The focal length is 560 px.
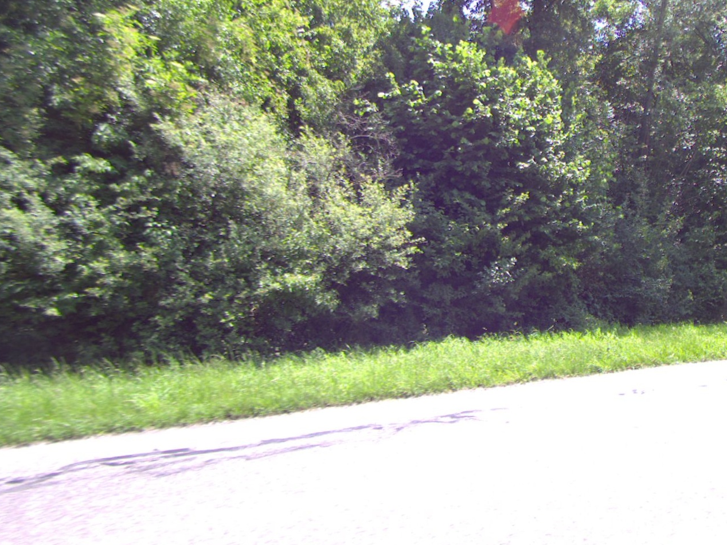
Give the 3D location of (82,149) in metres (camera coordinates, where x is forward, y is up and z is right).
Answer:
(8.64, 1.71, -4.01)

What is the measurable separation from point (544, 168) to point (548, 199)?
817 mm

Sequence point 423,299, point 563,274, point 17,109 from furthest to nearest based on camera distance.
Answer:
point 563,274, point 423,299, point 17,109

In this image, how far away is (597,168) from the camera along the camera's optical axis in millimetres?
11939

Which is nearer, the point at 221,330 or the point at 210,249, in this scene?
the point at 210,249

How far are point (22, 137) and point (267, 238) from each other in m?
3.46

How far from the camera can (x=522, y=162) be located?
37.2ft

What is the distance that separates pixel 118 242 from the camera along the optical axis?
8.07 m

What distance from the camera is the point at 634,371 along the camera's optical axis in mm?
7295

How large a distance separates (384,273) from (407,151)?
10.3 ft

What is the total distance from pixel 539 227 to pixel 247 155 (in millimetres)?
5683

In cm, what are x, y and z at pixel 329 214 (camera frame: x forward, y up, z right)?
(1013, 99, -58)

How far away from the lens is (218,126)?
8696mm

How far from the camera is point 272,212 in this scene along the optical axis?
28.5 feet

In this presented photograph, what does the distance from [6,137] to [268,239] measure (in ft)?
11.7

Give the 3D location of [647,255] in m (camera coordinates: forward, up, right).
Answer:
(13.00, 0.39, 6.88)

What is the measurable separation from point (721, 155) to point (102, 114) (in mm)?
16261

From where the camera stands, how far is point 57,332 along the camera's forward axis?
248cm

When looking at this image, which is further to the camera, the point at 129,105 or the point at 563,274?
the point at 563,274

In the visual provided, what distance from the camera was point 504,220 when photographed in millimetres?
10658

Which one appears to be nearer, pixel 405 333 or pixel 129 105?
pixel 129 105

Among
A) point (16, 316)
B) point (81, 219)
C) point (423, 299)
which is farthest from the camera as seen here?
point (423, 299)

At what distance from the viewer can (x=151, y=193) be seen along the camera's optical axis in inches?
318
